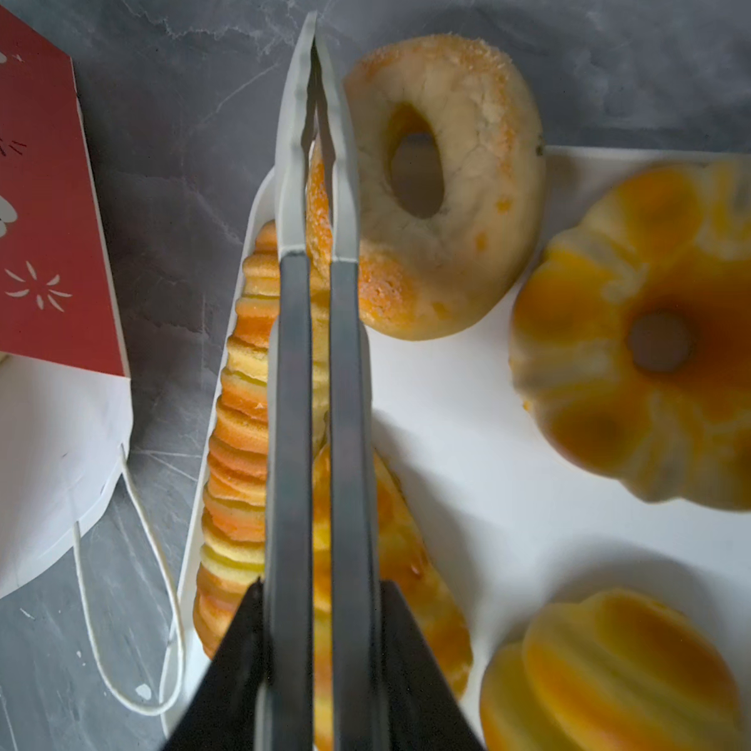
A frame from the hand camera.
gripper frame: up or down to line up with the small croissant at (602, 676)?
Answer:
It's down in the gripper's frame.
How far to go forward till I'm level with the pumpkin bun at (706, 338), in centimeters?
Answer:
4.9 centimeters in the pointing direction.
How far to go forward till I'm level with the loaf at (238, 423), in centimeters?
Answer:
9.0 centimeters in the pointing direction.
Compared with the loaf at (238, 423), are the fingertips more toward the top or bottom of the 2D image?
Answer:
The fingertips are closer to the bottom edge than the loaf at (238, 423).
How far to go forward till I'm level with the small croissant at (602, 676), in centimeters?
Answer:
0.7 centimeters in the pointing direction.
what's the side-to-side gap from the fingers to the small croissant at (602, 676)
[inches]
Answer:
Close to 3.2 inches right.
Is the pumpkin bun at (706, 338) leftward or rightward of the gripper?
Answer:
The answer is right.
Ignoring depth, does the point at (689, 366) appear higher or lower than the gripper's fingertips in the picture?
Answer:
The point at (689, 366) is higher in the picture.
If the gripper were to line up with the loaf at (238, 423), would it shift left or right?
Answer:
left
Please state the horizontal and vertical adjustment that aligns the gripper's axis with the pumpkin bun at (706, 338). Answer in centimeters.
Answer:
Shift 11.3 centimeters right and 3.8 centimeters up.
